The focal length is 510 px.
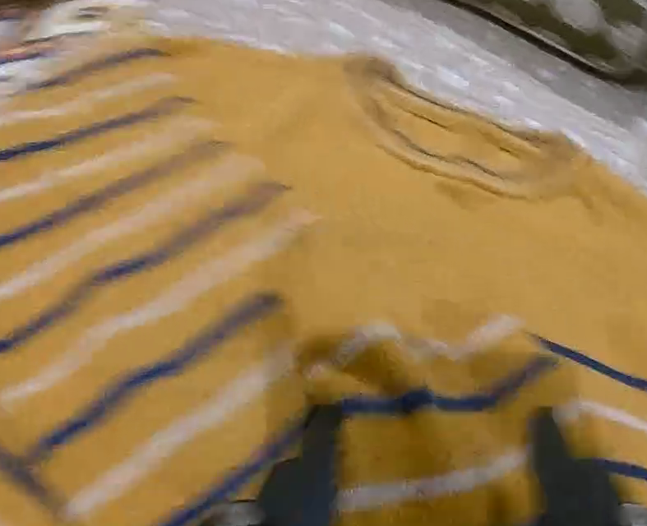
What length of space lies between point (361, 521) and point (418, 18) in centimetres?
39.2

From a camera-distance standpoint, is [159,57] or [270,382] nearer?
[270,382]

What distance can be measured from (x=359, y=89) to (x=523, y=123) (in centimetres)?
11.3

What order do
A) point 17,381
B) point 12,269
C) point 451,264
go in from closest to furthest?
point 17,381, point 12,269, point 451,264

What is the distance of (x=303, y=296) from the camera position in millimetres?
174

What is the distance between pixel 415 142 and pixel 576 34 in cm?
23.8

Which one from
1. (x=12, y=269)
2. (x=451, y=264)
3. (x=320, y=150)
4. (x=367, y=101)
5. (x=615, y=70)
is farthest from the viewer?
(x=615, y=70)

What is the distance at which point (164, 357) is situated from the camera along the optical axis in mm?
155

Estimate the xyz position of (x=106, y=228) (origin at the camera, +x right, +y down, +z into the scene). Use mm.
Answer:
(-84, -14, 181)

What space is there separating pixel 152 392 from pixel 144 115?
0.143 m

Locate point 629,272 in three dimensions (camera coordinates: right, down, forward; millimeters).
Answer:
(145, 3, 210)

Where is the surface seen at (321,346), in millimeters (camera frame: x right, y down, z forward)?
(-1, 26, 159)

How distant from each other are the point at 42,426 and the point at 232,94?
0.188m

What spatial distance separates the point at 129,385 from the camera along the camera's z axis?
0.144 meters

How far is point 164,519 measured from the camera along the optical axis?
12.1 centimetres

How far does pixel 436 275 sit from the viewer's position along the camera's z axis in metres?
0.193

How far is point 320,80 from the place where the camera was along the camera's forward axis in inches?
10.95

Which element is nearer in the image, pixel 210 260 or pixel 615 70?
pixel 210 260

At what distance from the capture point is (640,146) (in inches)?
12.36

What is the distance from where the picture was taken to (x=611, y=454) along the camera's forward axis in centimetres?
14.1

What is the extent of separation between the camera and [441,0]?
0.428 metres

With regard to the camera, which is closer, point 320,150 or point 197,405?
point 197,405

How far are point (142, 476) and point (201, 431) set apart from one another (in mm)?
23
